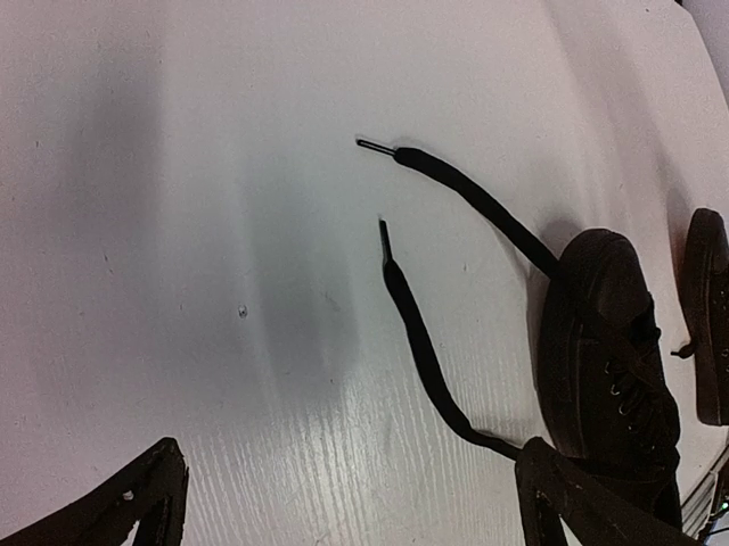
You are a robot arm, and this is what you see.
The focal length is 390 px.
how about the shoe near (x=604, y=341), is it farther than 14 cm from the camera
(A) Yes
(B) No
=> (A) Yes
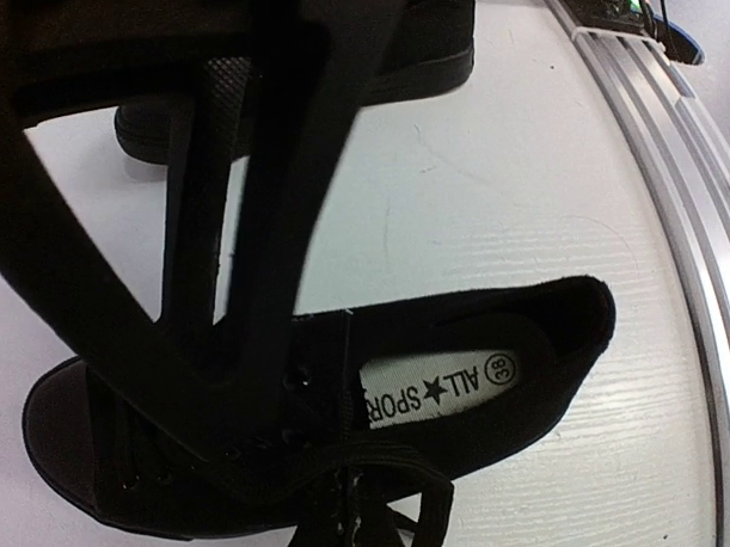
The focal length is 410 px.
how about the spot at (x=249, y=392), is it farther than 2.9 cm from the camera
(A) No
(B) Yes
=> (B) Yes
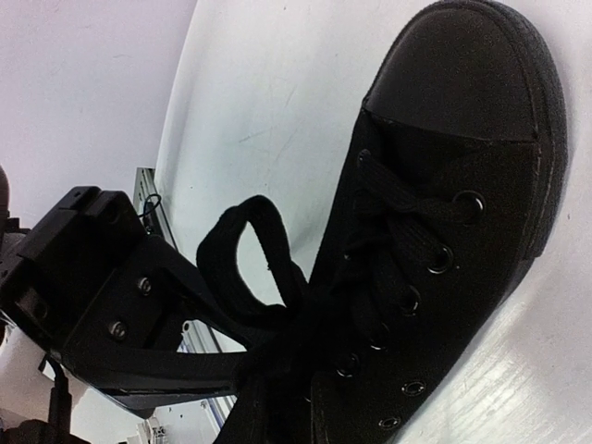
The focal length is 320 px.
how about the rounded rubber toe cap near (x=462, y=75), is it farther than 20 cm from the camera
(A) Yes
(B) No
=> (B) No
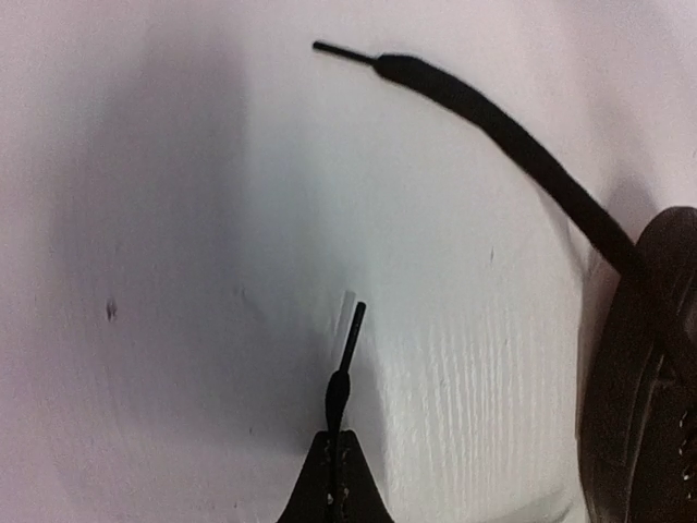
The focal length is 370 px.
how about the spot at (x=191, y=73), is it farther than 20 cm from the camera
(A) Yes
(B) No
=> (B) No
